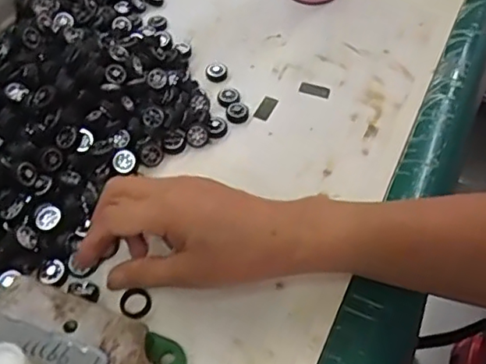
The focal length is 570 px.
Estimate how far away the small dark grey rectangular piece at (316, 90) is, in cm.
52.3
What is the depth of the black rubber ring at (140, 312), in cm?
37.7
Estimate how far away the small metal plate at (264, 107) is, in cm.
50.5
